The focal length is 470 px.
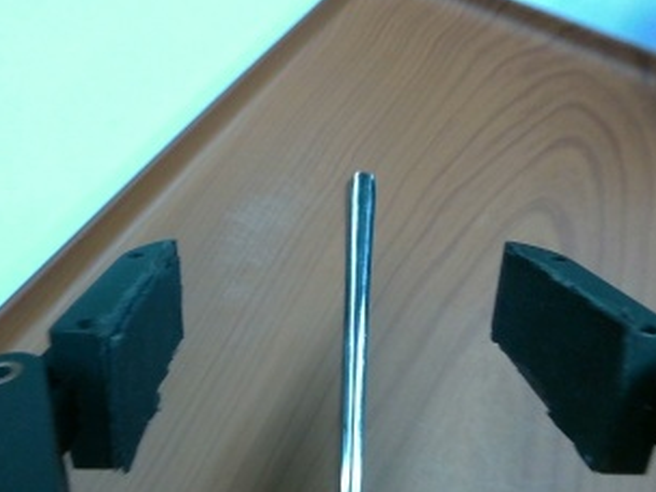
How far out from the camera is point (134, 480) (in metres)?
0.128

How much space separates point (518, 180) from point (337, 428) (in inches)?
5.23

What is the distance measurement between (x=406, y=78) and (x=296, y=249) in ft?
0.382

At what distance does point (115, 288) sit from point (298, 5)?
237mm

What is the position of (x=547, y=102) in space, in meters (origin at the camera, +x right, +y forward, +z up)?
(0.109, 0.240, 0.072)

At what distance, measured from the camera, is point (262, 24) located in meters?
0.250

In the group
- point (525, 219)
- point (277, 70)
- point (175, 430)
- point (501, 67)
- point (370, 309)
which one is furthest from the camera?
point (501, 67)

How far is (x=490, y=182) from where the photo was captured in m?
0.205

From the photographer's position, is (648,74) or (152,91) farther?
(648,74)

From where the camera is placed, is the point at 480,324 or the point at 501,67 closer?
the point at 480,324

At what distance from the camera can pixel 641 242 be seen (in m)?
0.199

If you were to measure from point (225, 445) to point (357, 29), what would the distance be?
21.7cm

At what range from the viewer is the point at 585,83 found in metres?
0.252

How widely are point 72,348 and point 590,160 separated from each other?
0.227 metres

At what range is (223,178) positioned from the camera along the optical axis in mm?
188

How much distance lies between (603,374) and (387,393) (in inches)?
3.33

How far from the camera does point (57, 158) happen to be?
7.30 inches

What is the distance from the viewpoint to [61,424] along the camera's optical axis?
0.207ft

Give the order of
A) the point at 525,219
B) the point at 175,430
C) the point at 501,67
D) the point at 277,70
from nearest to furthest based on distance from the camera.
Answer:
the point at 175,430
the point at 525,219
the point at 277,70
the point at 501,67

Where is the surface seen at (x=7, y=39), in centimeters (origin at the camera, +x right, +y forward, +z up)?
(-15.9, 21.8, 10.2)

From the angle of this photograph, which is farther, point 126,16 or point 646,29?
point 646,29

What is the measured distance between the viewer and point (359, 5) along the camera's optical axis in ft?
0.872

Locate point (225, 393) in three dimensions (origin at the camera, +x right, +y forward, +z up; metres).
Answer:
(-0.032, 0.144, -0.046)
